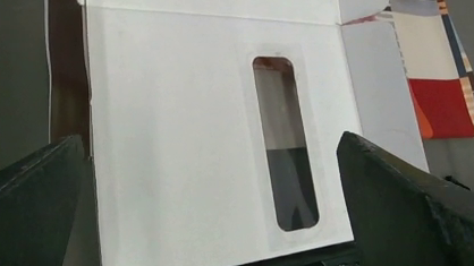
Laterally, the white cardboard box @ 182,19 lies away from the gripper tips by 2.3 centimetres to the left.
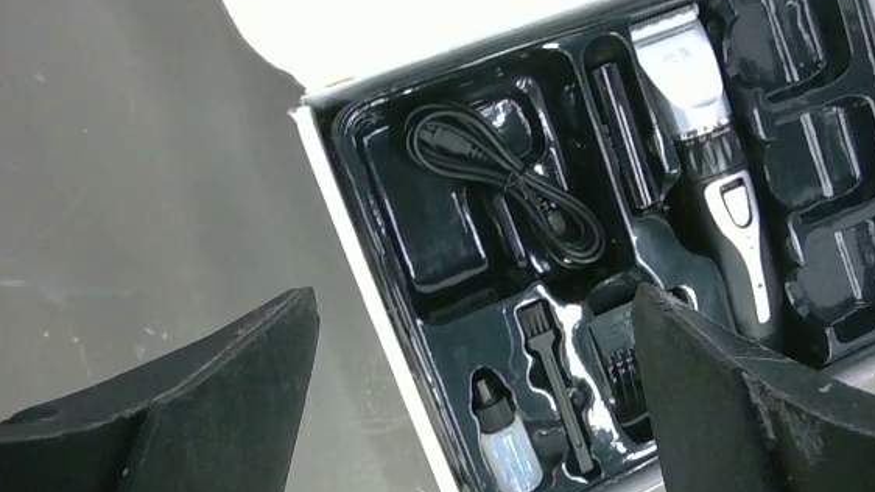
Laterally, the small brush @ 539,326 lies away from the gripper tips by 2.9 centimetres to the right.
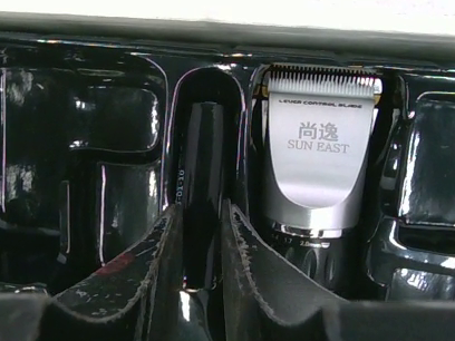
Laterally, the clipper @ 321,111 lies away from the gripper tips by 4.3 centimetres to the right.
